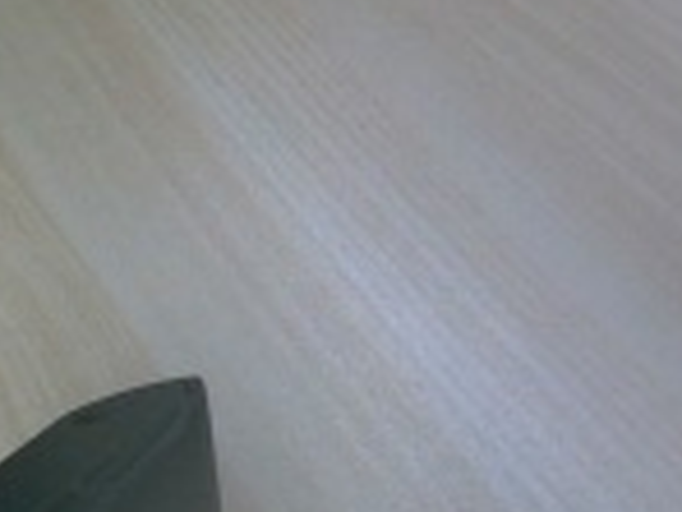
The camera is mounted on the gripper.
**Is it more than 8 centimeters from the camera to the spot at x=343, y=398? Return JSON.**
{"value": true}

